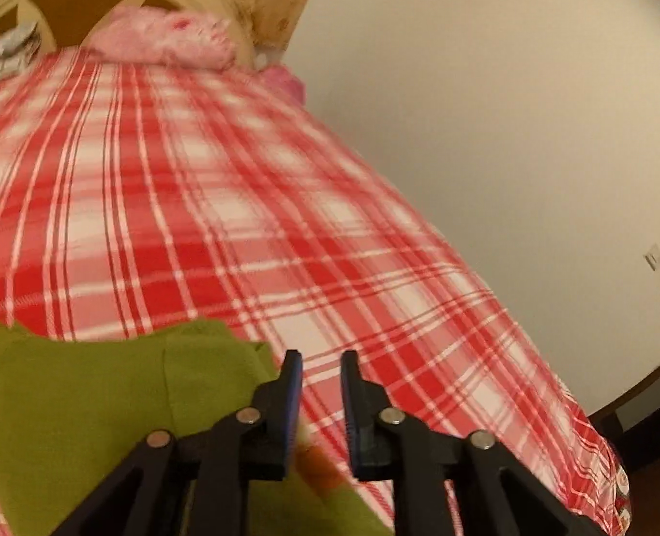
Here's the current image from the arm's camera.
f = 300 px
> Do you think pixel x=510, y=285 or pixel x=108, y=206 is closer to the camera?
Pixel x=108, y=206
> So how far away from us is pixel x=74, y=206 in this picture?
Around 22.1 cm
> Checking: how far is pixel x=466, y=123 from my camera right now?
Around 105.9 cm
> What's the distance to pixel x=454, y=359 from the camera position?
Around 32.1 cm
